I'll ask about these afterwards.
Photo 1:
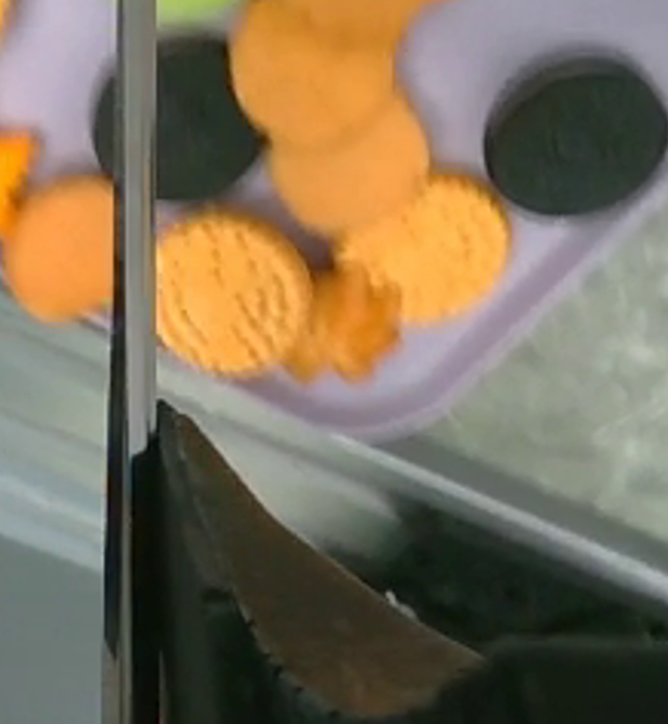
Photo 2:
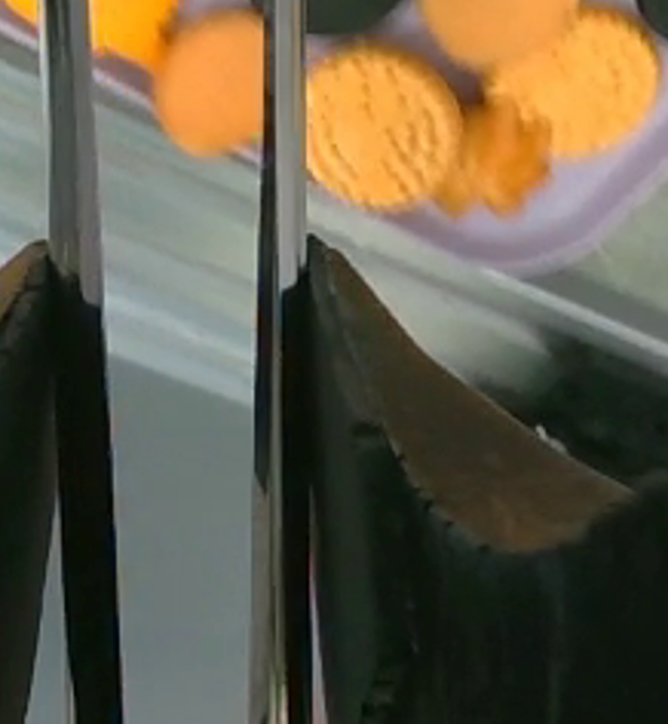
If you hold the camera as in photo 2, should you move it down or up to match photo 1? Up.
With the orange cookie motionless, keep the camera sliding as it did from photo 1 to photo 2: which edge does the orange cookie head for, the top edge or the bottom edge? The top edge.
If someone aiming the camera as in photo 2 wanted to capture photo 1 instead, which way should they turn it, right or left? Right.
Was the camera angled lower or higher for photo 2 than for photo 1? Lower.
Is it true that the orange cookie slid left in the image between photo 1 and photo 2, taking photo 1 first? No.
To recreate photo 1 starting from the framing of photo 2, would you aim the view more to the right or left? Right.
